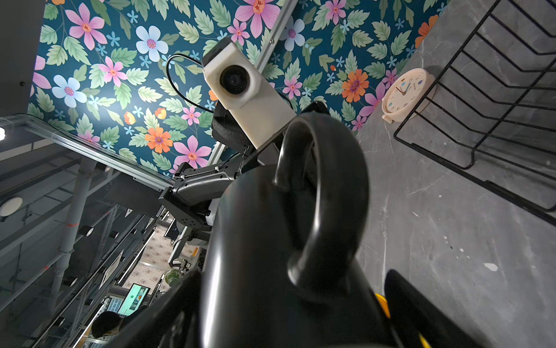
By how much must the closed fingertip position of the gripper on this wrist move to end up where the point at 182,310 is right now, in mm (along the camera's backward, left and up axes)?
(15, 43, -4)

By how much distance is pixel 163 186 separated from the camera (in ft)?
2.42

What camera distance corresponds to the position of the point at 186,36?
0.58 metres

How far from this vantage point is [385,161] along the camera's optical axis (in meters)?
0.51

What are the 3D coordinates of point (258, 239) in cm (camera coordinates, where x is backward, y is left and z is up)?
(-8.2, 1.4, -2.8)

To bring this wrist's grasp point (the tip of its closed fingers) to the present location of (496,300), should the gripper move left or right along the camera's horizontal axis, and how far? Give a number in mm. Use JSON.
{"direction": "right", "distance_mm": 255}

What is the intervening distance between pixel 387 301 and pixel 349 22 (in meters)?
0.73

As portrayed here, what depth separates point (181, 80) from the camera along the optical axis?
2.062 feet

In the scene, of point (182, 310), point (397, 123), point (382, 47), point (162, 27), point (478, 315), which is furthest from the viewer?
point (382, 47)

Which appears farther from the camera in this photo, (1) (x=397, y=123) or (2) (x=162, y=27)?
(2) (x=162, y=27)

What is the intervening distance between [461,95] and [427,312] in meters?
0.49

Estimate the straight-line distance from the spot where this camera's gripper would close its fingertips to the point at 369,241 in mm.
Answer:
404

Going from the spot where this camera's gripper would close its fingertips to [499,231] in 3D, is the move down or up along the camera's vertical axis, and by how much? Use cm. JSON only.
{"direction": "down", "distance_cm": 3.1}

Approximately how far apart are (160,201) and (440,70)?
69.5 cm

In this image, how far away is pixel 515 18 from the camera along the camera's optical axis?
37.3cm

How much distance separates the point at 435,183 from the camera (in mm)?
369

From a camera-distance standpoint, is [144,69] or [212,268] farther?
[144,69]

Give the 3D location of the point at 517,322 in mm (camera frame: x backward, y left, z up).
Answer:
(-220, -256, -166)

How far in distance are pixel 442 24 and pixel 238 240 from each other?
2.486 ft

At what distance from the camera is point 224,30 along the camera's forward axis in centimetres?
58.8

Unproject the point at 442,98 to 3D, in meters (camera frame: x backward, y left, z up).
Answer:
(-0.439, -0.339, 0.146)

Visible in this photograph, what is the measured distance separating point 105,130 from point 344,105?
834 millimetres

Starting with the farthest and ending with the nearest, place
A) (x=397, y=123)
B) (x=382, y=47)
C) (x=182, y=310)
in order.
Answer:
(x=382, y=47) → (x=397, y=123) → (x=182, y=310)

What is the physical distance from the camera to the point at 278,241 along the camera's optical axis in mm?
80

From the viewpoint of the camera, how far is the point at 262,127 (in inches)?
7.27

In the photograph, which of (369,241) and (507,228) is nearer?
(507,228)

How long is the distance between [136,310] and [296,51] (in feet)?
12.57
